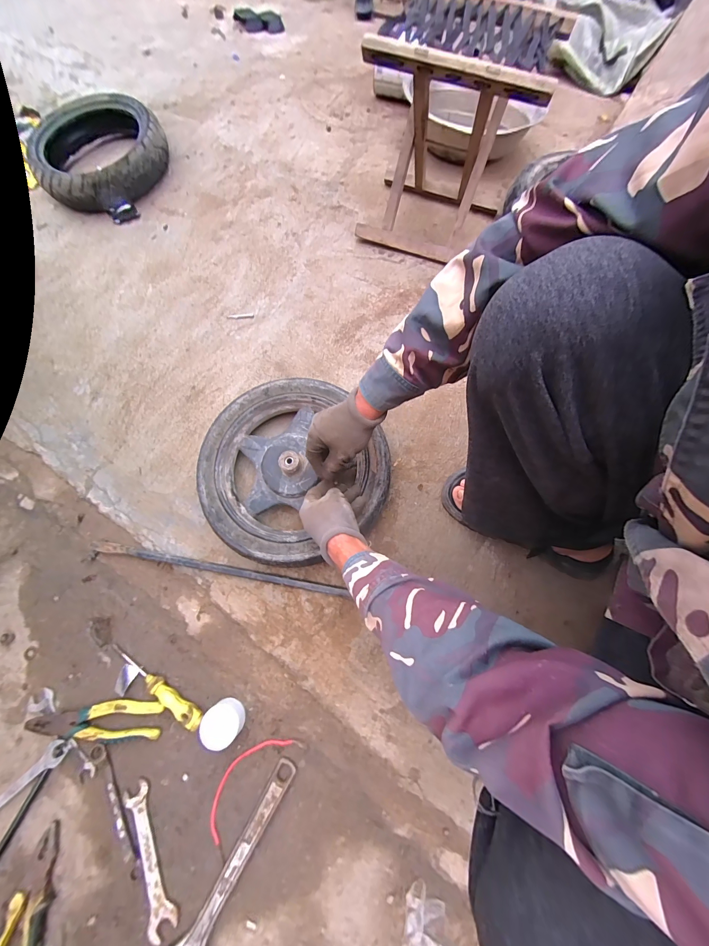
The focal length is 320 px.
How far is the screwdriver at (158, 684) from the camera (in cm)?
52.6
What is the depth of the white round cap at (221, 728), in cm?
50.9
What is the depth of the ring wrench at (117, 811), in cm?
46.9
